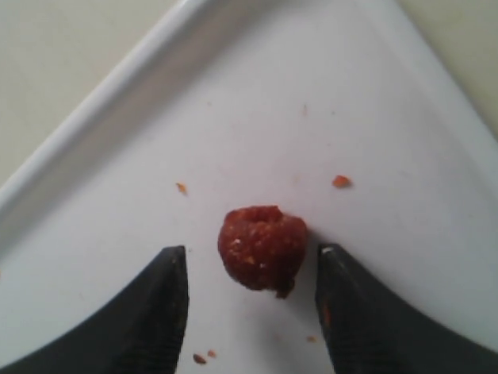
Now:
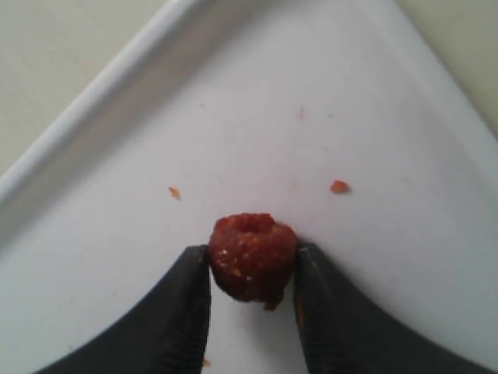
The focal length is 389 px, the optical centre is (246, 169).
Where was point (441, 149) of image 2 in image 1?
[439, 144]
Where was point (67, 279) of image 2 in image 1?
[76, 273]
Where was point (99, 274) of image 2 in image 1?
[108, 268]
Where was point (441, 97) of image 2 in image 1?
[439, 94]
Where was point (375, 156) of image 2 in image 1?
[376, 152]
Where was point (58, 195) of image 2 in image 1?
[68, 192]
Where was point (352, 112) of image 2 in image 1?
[353, 109]
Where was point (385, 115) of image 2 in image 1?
[385, 112]
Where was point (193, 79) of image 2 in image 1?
[199, 77]
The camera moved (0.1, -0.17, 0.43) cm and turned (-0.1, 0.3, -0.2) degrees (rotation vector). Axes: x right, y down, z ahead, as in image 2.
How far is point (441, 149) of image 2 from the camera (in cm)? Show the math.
Same point in image 1: (439, 144)
Lens distortion: small
With the camera's turn undone = (439, 144) rotated by (0.1, -0.3, 0.2) degrees = (437, 144)
Disparity in y = 144 − 149 = -5 px, too small to triangulate
Depth ≈ 10.4 cm
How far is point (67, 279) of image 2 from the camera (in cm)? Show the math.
Same point in image 1: (76, 273)
Lens distortion: small
With the camera's turn undone = (76, 273) rotated by (0.1, -0.3, 0.2) degrees = (73, 272)
Disparity in y = 272 − 279 = -7 px, too small to triangulate
Depth ≈ 16.3 cm
